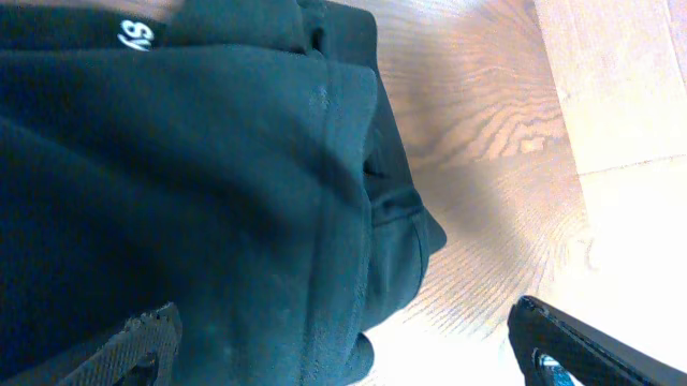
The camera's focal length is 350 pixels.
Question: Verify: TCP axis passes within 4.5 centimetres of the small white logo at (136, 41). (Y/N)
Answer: N

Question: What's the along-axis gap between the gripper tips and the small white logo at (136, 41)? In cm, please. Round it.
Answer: The small white logo at (136, 41) is 8 centimetres ahead.

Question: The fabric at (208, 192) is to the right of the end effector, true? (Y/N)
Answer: N

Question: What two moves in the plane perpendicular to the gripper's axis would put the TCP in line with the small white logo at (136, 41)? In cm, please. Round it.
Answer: The alignment correction needed for the small white logo at (136, 41) in gripper coordinates is 8 centimetres left and 7 centimetres up.

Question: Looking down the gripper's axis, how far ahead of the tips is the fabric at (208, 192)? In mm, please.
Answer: About 38 millimetres.

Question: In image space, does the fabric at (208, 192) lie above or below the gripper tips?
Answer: In the image, the fabric at (208, 192) is above the gripper tips.

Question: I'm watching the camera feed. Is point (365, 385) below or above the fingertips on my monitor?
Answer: Point (365, 385) appears below the fingertips in the picture.

